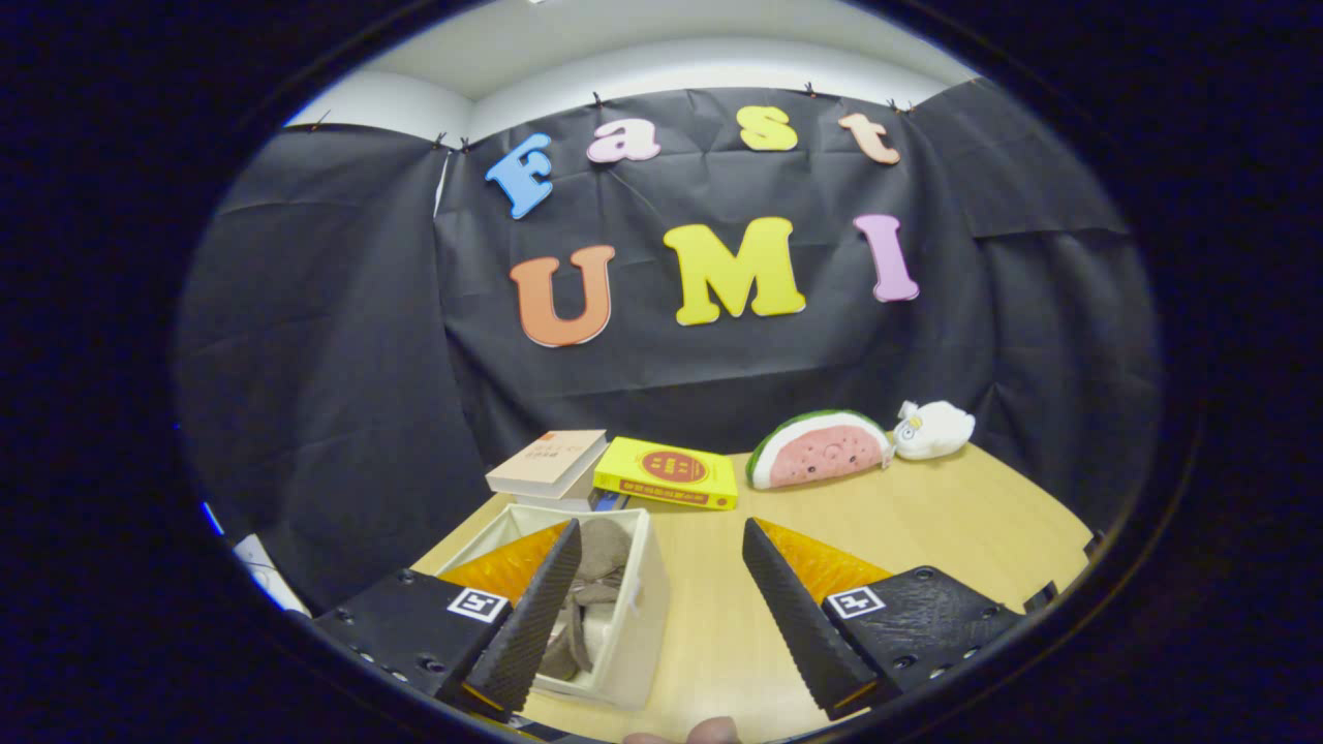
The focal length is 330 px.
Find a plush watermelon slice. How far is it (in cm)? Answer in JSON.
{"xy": [829, 442], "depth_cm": 57.8}
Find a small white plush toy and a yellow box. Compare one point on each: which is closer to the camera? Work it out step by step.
Small white plush toy: at (934, 430), depth ~ 52.7 cm
Yellow box: at (654, 471), depth ~ 58.7 cm
Compare the depths: 52.7 < 58.7
Answer: small white plush toy
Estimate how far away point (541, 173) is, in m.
0.81
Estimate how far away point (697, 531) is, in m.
0.51
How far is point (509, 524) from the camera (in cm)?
34.9
